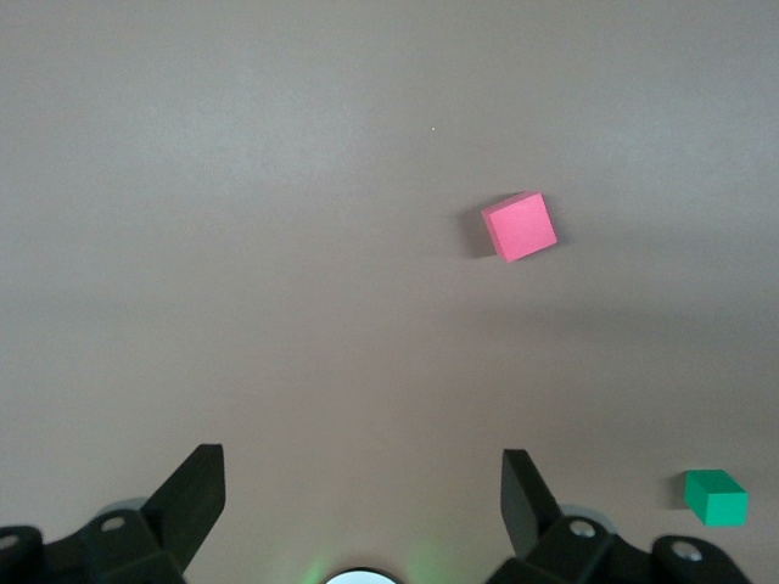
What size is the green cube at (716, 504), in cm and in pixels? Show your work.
Actual size ≈ 7.1 cm
Opposite edges: (716, 470), (716, 526)
Size in pixels = 526 − 470 = 56 px
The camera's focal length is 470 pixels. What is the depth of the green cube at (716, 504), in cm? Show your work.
Depth = focal length × actual size / size in pixels = 470 × 7.1 / 56 = 59.6 cm
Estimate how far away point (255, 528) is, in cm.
69.8
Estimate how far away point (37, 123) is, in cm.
56.7
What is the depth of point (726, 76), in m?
0.52
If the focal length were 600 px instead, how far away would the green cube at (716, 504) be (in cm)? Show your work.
Depth = focal length × actual size / size in pixels = 600 × 7.1 / 56 = 76.1 cm
